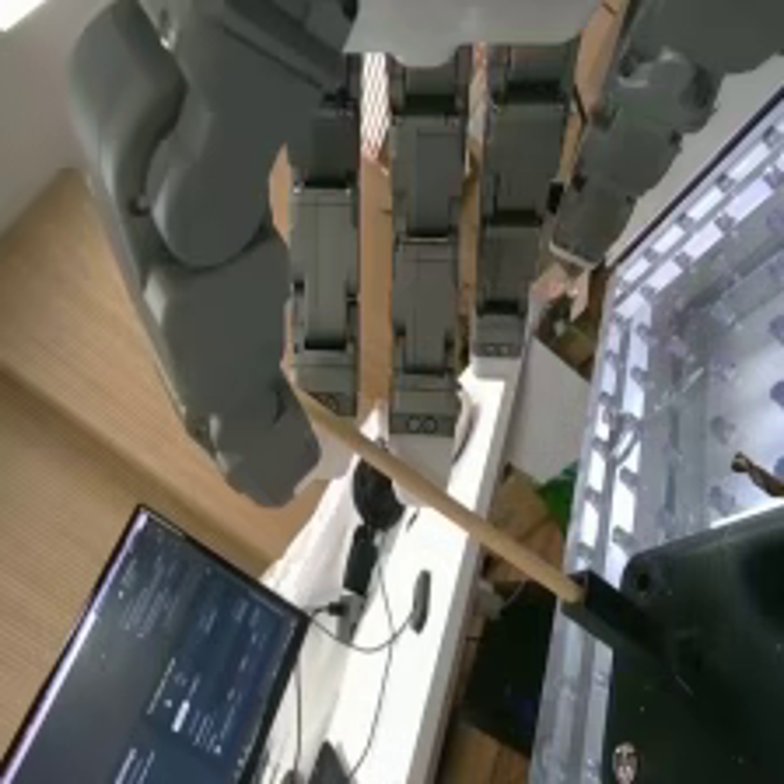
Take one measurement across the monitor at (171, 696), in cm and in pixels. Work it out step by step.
Physical size ≈ 32.1 cm
Endpoints: (66, 641), (261, 744)
Size in pixels = √((261 − 66)² + (744 − 641)²) = 221 px
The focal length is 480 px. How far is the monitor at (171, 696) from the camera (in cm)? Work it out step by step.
Depth = focal length × physical size / size in pixels = 480 × 32.1 / 221 = 69.7 cm
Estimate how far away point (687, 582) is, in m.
0.168
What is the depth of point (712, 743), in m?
0.139
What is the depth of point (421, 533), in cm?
70.9
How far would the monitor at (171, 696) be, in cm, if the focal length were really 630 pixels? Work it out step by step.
Depth = focal length × physical size / size in pixels = 630 × 32.1 / 221 = 91.5 cm
